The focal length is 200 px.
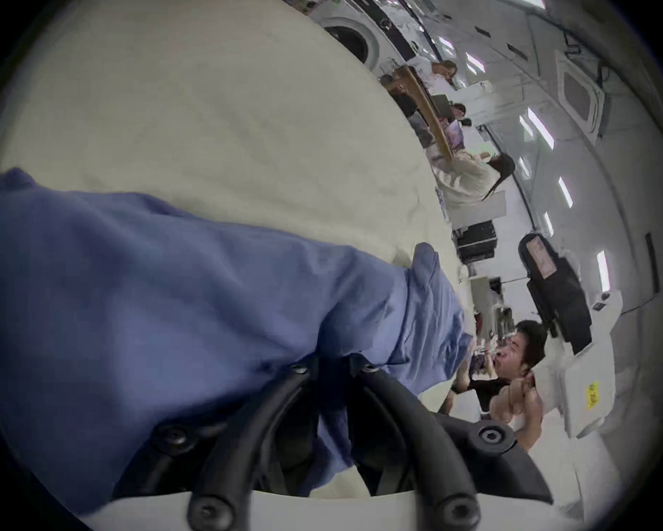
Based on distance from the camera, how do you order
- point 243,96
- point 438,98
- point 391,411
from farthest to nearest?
point 438,98, point 243,96, point 391,411

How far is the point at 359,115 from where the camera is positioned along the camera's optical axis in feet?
0.69

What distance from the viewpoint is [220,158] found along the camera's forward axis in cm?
7.2

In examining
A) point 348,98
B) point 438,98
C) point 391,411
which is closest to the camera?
point 391,411

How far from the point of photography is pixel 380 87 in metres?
0.45

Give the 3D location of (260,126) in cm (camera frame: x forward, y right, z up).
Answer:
(9.1, -3.9, 7.6)

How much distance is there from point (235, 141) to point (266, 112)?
0.115 ft

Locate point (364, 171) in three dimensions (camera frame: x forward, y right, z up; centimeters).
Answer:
(18.1, 3.2, 9.0)

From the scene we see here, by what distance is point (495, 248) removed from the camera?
4815 mm

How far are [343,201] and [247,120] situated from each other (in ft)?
0.27

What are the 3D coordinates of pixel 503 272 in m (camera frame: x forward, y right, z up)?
(4.556, 4.952, -0.194)

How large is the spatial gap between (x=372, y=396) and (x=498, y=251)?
22.328ft

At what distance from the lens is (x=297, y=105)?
117 millimetres

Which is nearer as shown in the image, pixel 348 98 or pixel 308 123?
pixel 308 123

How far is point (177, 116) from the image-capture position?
55mm

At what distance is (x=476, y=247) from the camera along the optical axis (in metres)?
5.12

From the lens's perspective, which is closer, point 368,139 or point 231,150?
point 231,150

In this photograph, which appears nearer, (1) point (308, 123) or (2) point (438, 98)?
(1) point (308, 123)

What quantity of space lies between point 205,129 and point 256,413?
0.12 meters

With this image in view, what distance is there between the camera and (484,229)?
15.312 ft

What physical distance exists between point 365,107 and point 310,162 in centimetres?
21.6

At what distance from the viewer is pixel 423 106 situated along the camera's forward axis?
1025mm
